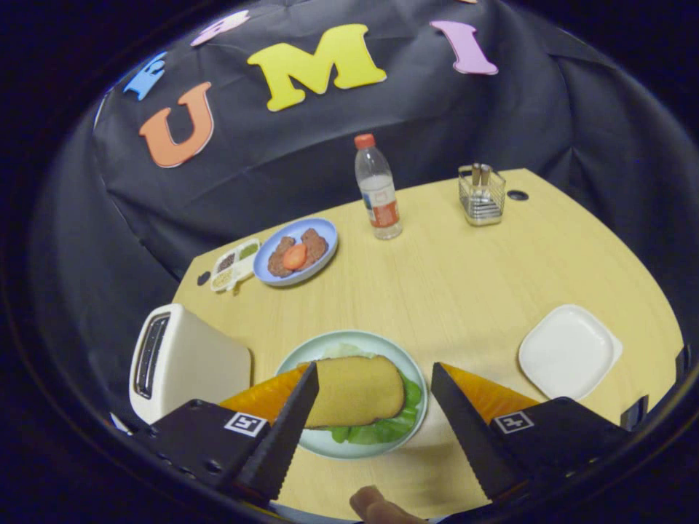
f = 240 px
viewer distance to the small seasoning tray at pixel 234,265 (centimeters)	55.2
foreground pick, the pale green plate at pixel 342,343 vs the blue plate at pixel 324,258	pale green plate
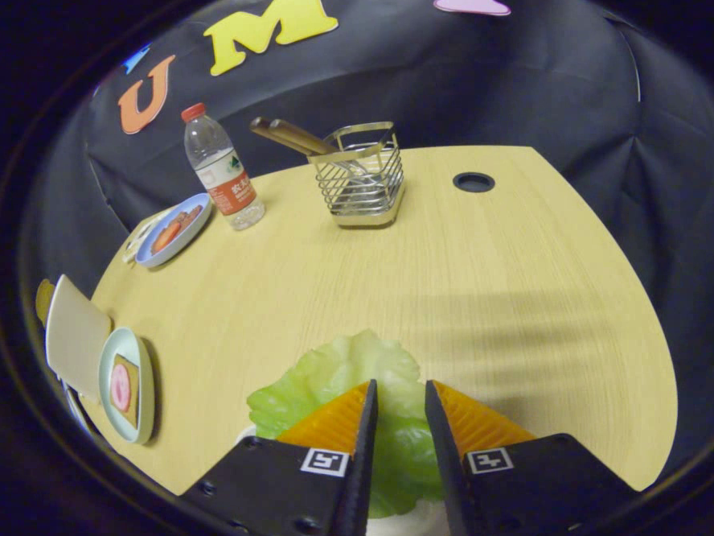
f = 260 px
viewer distance to the lettuce leaf at pixel 357,374 (centimeters)	14.8
foreground pick, the wooden table at pixel 381,278 vs the spot at 537,342	spot at 537,342
